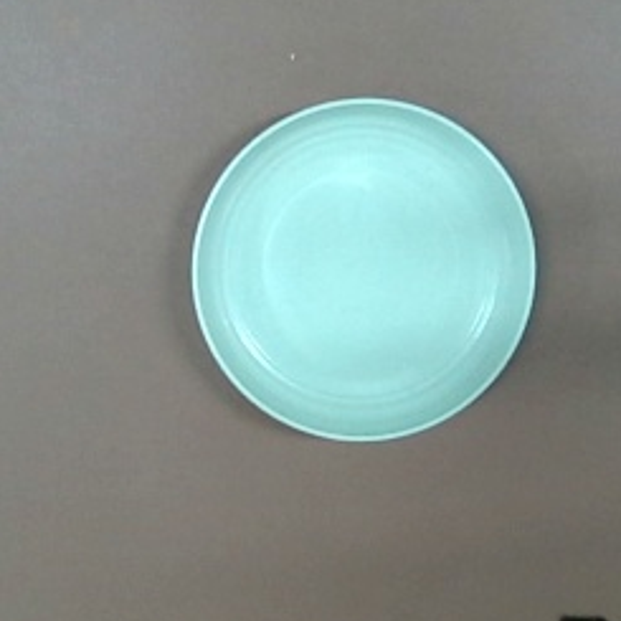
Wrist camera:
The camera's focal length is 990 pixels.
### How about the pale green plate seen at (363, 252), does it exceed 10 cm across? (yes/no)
Yes.

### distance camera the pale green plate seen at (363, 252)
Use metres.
0.535 m.

